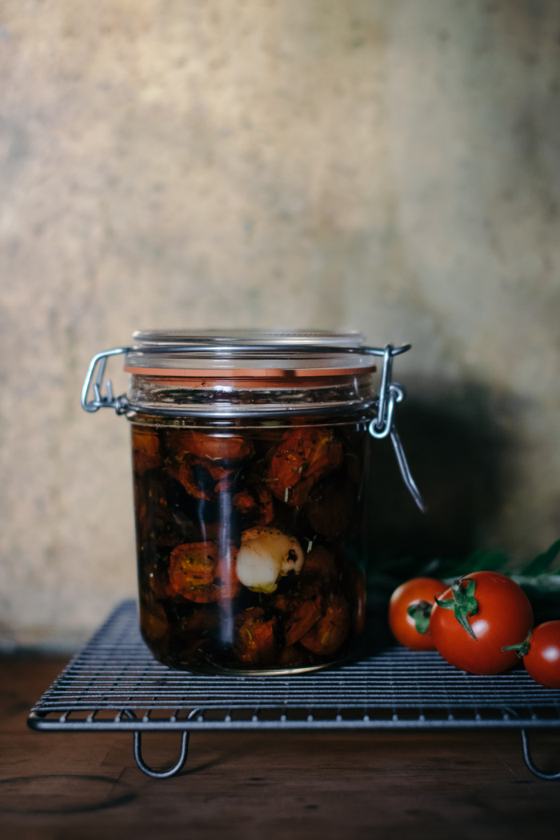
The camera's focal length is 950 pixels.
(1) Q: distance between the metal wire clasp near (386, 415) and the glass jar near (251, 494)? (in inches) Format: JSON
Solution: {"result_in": 2.9}
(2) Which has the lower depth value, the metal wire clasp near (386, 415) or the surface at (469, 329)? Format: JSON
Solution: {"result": "metal wire clasp near (386, 415)"}
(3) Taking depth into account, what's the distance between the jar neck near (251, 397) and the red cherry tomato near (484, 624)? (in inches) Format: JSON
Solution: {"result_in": 5.0}
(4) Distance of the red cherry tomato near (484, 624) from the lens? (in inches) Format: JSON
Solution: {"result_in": 14.5}
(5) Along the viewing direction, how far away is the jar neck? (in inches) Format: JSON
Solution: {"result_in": 14.3}
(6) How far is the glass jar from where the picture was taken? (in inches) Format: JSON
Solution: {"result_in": 14.2}
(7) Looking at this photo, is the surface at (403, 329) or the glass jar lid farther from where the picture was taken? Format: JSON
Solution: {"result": "surface at (403, 329)"}
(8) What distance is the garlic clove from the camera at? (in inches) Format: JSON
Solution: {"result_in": 14.2}
